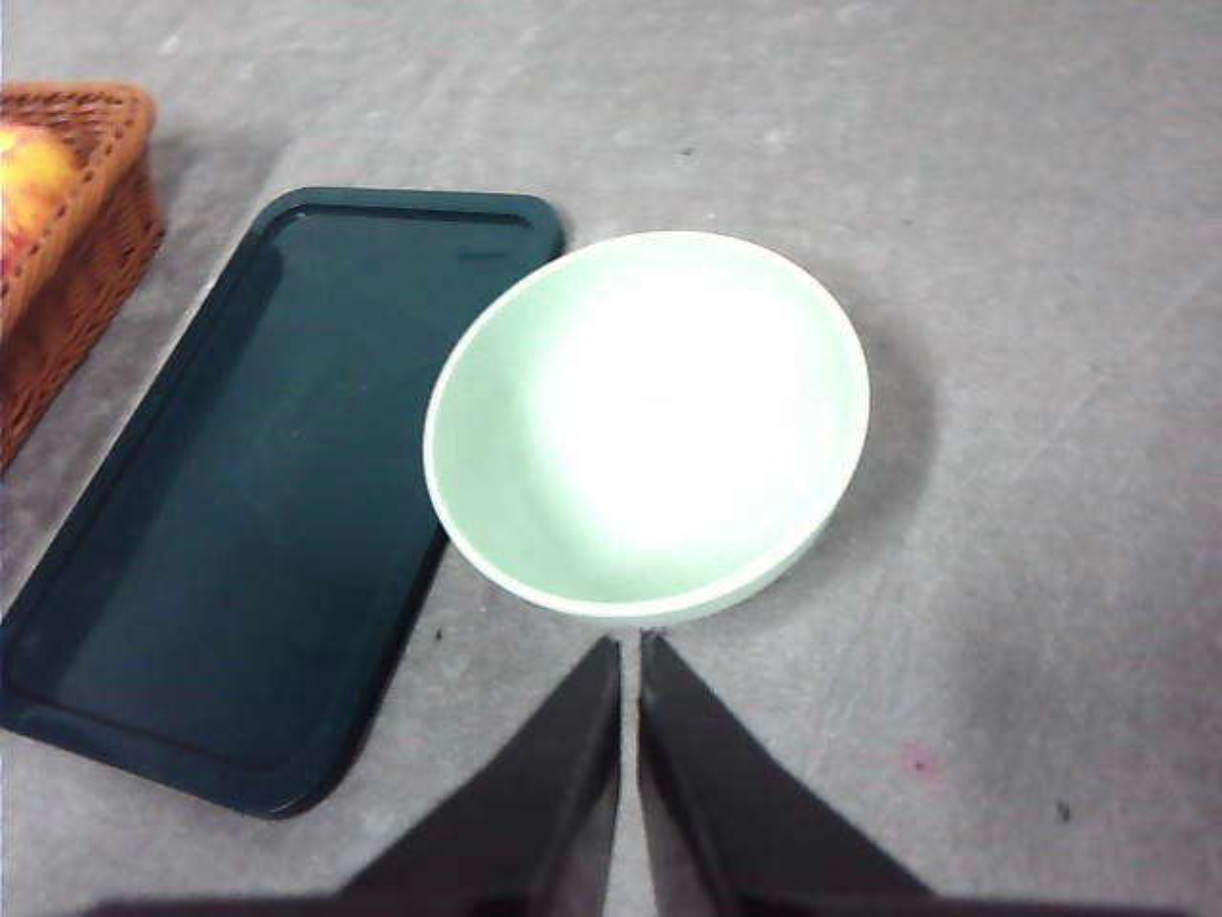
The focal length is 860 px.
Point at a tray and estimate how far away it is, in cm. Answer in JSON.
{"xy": [205, 631], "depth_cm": 31.6}
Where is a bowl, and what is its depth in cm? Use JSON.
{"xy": [646, 419], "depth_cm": 32.9}
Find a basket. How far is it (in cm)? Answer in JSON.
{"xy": [65, 287], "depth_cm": 38.5}
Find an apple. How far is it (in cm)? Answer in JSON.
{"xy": [41, 167], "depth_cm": 38.2}
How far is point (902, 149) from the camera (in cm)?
36.6
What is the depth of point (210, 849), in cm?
27.8
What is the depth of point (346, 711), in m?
0.284
